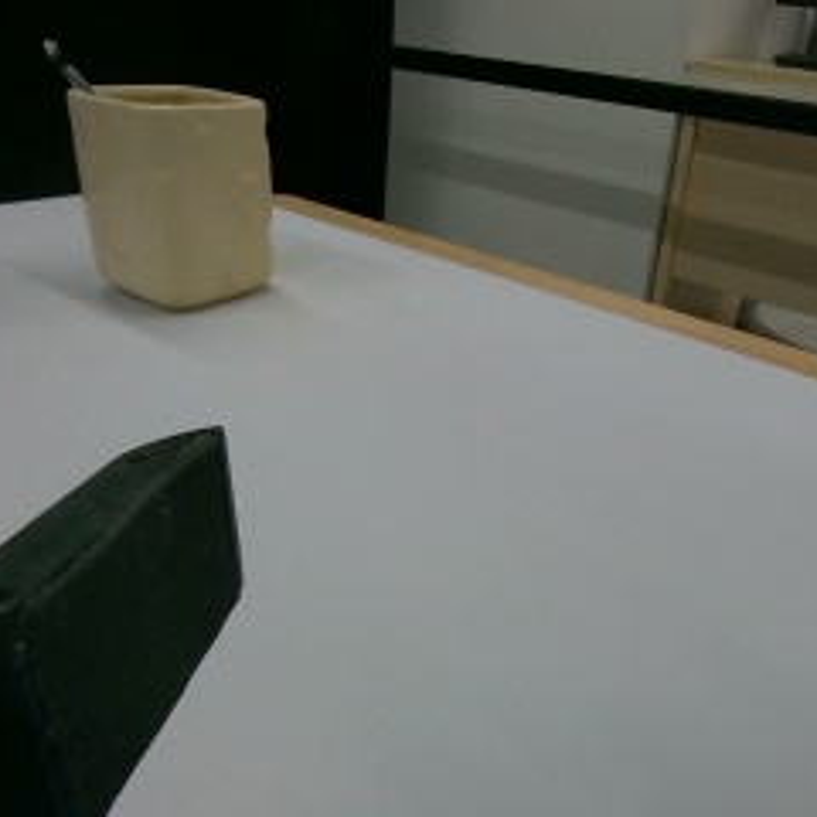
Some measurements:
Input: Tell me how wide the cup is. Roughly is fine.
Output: 10 cm
